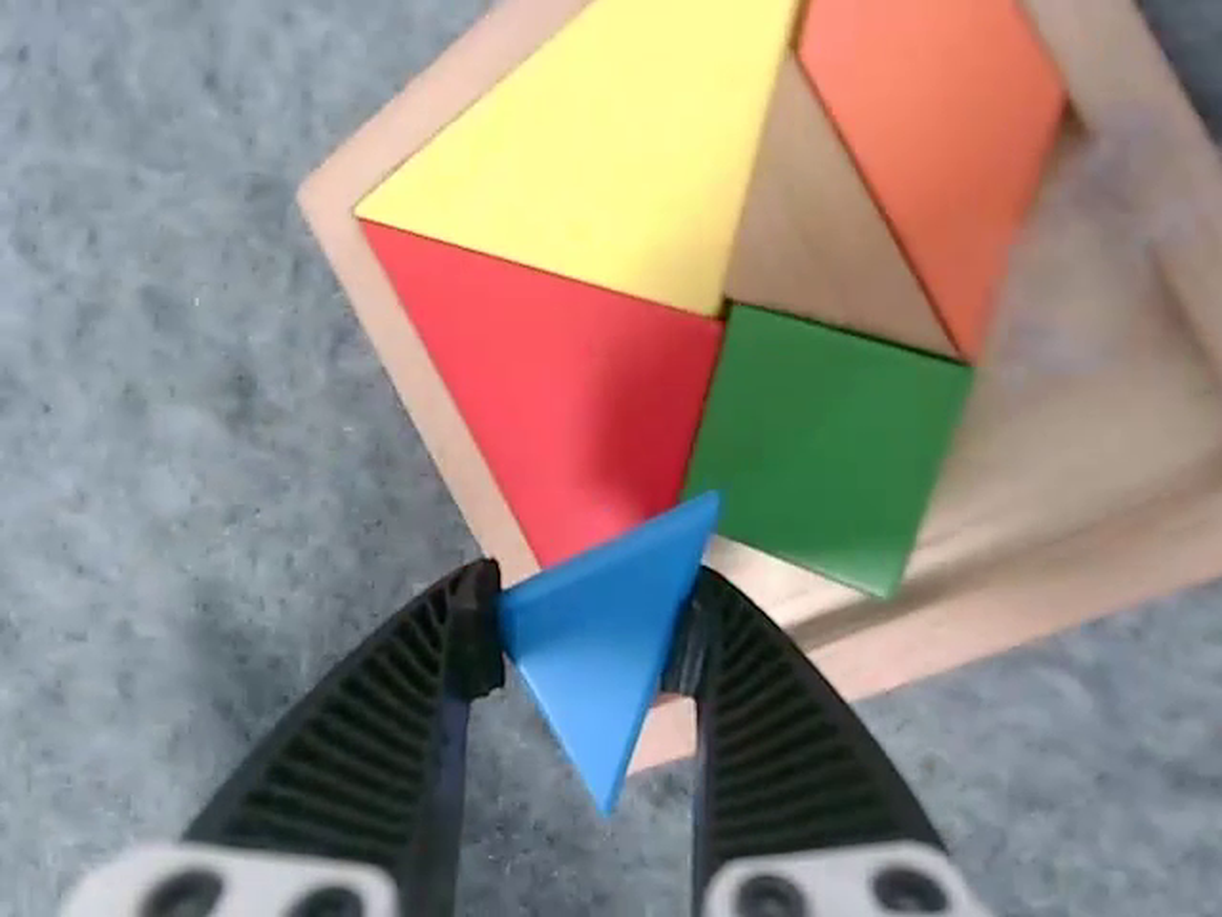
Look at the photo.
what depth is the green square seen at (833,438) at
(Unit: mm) 126 mm
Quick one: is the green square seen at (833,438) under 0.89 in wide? No
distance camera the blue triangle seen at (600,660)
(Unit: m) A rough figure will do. 0.12 m
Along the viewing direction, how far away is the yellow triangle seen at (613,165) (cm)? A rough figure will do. 13 cm
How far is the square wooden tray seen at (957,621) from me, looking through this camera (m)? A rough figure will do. 0.13 m
